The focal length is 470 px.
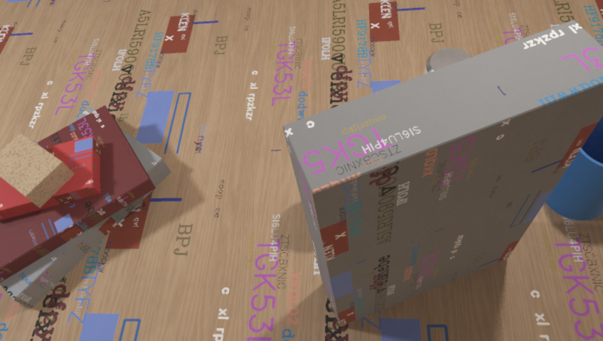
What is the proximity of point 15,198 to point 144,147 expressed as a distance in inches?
6.35

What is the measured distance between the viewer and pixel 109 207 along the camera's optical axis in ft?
1.886

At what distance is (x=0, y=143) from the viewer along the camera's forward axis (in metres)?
0.718

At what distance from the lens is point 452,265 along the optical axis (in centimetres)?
47.6

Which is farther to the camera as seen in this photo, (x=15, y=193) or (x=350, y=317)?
(x=15, y=193)

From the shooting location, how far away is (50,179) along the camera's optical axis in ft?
1.794

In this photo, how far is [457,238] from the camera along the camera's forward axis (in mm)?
413

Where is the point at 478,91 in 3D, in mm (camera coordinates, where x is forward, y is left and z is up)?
(286, -107, 47)

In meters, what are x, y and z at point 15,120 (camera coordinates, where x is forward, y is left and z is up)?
(0.739, 0.444, 0.078)

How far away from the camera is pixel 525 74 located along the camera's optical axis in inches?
11.37

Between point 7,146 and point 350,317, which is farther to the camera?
point 7,146

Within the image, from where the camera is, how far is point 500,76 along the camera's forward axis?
290mm

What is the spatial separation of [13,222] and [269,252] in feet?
1.017

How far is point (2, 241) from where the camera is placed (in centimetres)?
55.9

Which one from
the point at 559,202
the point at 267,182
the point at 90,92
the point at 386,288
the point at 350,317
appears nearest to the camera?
the point at 386,288

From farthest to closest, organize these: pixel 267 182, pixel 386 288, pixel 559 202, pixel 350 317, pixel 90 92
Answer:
pixel 90 92 → pixel 267 182 → pixel 559 202 → pixel 350 317 → pixel 386 288

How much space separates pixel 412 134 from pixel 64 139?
52.1cm

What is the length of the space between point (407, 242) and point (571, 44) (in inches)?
7.08

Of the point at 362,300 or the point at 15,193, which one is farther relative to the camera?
the point at 15,193

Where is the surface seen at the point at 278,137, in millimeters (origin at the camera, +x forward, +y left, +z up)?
(660, 32, 46)

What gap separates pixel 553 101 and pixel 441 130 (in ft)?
0.222

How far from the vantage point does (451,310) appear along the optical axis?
0.511 metres
